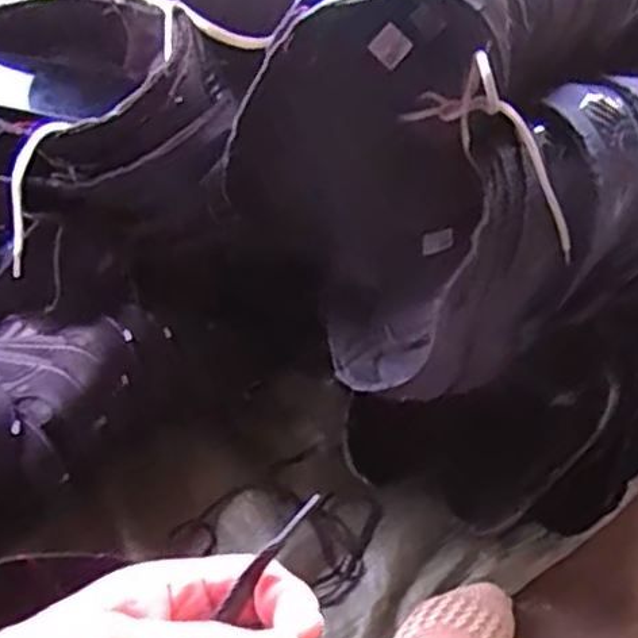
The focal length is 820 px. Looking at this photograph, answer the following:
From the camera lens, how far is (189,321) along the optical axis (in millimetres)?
785

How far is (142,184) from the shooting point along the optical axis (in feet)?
2.167

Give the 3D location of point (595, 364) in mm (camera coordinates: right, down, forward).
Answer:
(262, 43, 763)

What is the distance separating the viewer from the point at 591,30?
66.0cm

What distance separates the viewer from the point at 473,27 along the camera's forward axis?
2.182 feet

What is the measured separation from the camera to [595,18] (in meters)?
0.656

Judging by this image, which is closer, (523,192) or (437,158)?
(523,192)

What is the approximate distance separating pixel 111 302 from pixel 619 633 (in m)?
0.576

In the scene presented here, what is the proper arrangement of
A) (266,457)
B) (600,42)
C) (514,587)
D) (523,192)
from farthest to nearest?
(266,457)
(514,587)
(600,42)
(523,192)

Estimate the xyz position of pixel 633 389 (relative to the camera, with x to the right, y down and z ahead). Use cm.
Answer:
(29.0, 6.5, 74.3)

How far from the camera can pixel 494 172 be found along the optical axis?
1.967ft

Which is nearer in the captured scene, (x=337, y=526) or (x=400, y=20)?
(x=400, y=20)

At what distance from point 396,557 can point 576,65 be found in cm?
48.3

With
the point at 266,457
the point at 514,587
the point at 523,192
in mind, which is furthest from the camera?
the point at 266,457

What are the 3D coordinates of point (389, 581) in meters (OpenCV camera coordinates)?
(0.068, 0.251, 0.788)

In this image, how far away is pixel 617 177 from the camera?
596 mm

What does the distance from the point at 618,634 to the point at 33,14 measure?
0.766m

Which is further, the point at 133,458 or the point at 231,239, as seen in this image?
the point at 133,458

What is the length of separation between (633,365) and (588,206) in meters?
0.201

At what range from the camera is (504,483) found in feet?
2.596

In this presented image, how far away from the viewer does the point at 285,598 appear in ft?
0.930

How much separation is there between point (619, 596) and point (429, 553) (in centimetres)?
18.9

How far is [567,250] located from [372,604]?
385 mm
